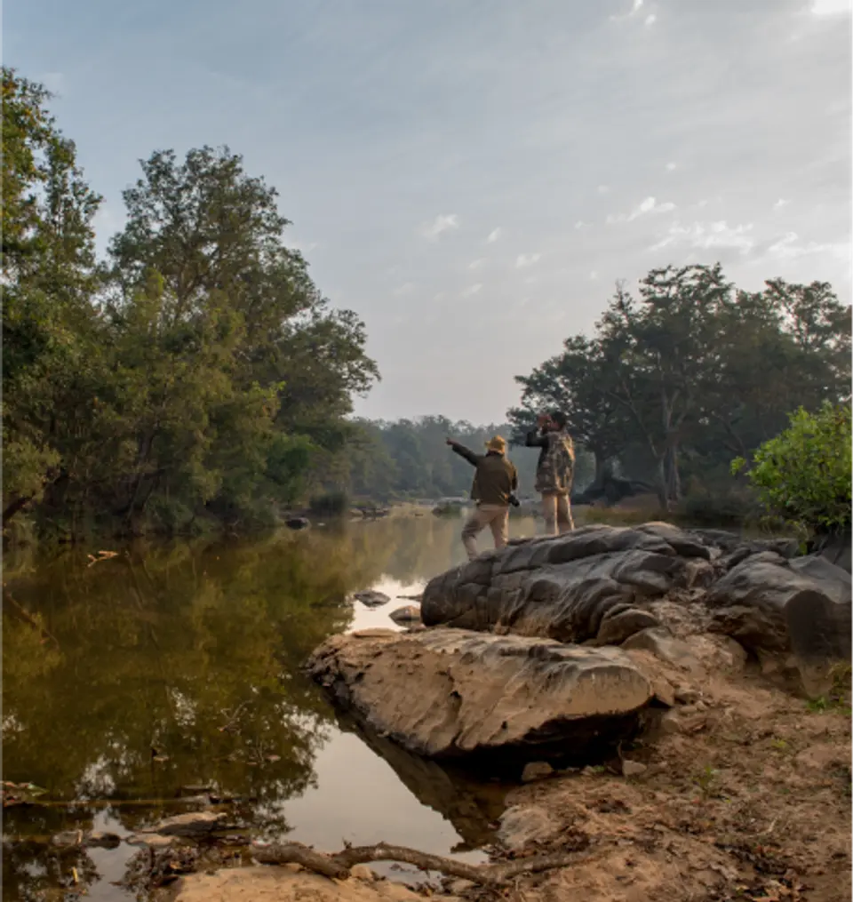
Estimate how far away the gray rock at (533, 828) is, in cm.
432.4
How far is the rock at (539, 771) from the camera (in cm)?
512.9
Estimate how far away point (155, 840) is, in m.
4.13
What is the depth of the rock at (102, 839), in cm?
412.9
